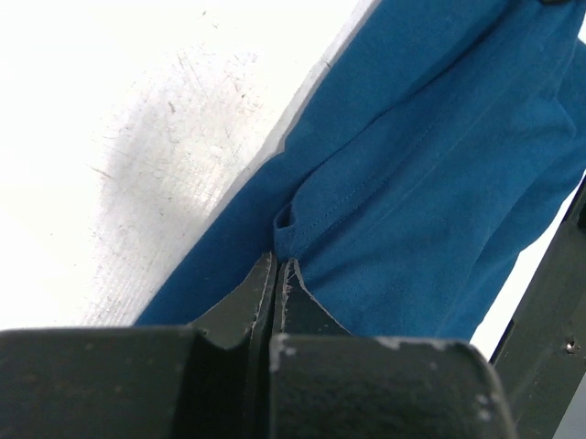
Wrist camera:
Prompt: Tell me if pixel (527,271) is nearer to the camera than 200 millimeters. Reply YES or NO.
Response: NO

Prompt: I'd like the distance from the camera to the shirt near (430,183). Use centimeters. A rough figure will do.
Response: 18

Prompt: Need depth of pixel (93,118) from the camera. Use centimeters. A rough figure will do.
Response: 13

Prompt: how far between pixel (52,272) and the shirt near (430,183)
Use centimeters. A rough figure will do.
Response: 17

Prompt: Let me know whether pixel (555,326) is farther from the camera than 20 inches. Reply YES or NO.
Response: NO

